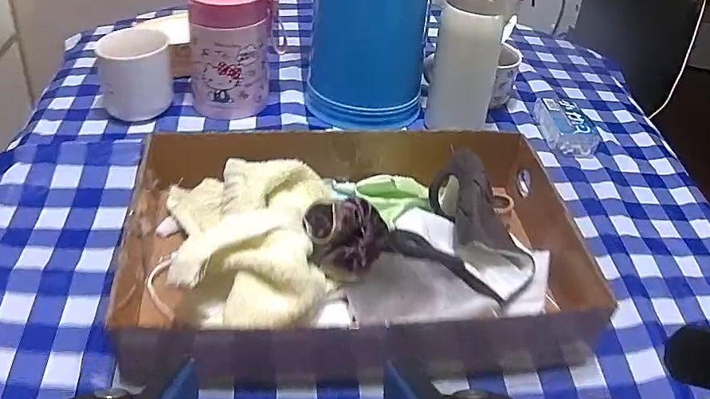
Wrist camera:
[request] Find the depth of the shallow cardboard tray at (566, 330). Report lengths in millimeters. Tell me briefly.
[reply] The distance from the camera to the shallow cardboard tray at (566, 330) is 370 mm.
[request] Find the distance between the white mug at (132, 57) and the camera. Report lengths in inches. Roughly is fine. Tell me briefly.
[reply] In camera coordinates, the white mug at (132, 57) has a depth of 23 in.
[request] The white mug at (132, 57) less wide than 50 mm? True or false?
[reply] False.
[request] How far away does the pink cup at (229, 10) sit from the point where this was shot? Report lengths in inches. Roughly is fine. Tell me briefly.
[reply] The pink cup at (229, 10) appears at a camera distance of 22 in.
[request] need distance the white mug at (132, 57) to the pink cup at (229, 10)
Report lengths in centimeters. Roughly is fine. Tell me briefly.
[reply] From the white mug at (132, 57) to the pink cup at (229, 10) it is 11 cm.
